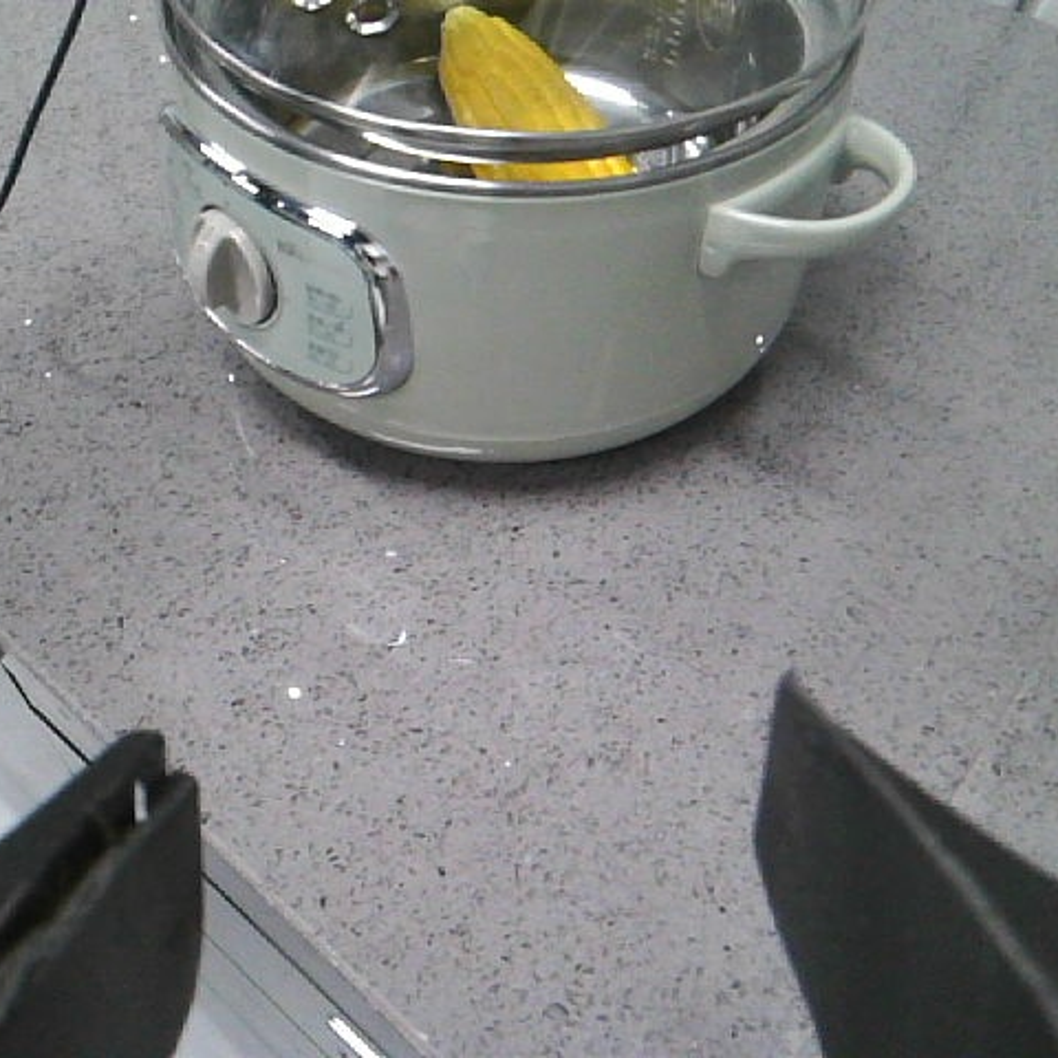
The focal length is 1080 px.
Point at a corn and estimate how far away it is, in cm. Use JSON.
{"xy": [514, 100], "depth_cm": 40.5}
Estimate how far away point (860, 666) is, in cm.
36.5
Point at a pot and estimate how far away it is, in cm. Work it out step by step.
Pixel: (503, 289)
Endpoints: (175, 231), (876, 231)
Size in pixels = 876 - 175 = 701 px
Real size ≈ 22.5 cm
Depth = focal length * real size / size in pixels = 1080 * 22.5 / 701 = 34.7 cm
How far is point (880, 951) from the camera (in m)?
0.09
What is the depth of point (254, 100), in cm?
32.6
